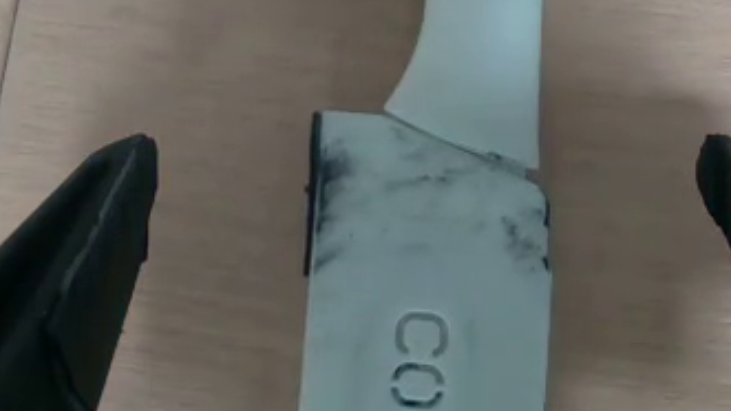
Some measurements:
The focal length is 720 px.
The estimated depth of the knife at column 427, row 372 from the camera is 4.7 inches.
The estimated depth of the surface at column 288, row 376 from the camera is 6.0 inches.
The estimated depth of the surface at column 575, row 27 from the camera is 6.3 inches.
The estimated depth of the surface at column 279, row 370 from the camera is 6.0 inches.
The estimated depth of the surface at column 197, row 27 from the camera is 6.5 inches.
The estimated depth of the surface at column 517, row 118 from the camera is 5.2 inches.
